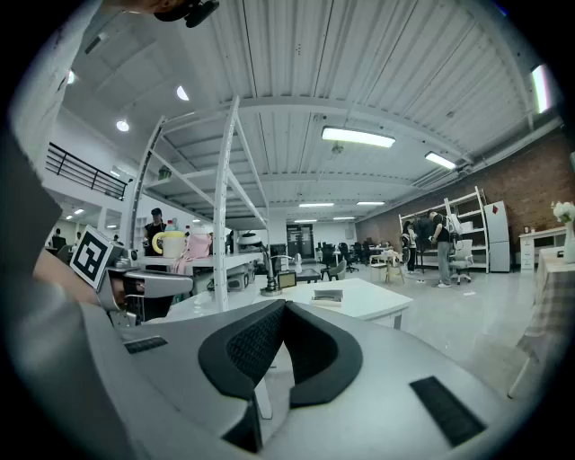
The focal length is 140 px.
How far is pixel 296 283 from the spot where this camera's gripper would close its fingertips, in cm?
98.5

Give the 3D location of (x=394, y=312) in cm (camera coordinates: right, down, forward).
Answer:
(48.3, 37.5, 46.0)

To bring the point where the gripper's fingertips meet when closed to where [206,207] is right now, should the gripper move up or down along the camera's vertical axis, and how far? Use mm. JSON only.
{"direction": "up", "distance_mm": 247}

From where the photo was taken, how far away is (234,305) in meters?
0.920

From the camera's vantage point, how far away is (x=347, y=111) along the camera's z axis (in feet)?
4.387

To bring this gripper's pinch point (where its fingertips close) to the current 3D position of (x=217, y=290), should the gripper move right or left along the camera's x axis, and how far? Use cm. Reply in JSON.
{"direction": "left", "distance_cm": 26.3}

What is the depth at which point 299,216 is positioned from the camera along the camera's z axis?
527.9 cm

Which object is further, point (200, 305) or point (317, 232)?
point (317, 232)

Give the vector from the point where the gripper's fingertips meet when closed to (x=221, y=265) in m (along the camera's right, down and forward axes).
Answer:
(-0.249, 0.087, 0.378)

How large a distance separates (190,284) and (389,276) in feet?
12.916

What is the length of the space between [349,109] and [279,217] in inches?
164.64

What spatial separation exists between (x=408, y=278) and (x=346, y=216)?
10.626ft

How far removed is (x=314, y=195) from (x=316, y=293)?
4.316 meters

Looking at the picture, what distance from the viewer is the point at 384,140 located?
157.7 cm

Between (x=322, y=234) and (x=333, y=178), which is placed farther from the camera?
(x=322, y=234)

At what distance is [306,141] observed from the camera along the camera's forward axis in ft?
7.132

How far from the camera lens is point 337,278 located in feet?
6.164

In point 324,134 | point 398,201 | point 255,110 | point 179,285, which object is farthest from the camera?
point 398,201

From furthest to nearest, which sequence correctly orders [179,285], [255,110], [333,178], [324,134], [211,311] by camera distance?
[333,178] → [324,134] → [255,110] → [211,311] → [179,285]

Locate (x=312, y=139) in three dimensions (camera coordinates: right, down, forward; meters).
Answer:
(0.431, -1.585, 2.127)

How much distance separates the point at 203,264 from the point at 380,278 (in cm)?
410.2

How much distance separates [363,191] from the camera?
4.395 m

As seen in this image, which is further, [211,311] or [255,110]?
[255,110]

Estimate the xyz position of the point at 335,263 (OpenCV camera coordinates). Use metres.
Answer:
(1.946, 1.408, 5.267)

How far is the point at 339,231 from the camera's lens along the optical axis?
5.711 m

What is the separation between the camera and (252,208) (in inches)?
45.37

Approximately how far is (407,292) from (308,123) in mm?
3550
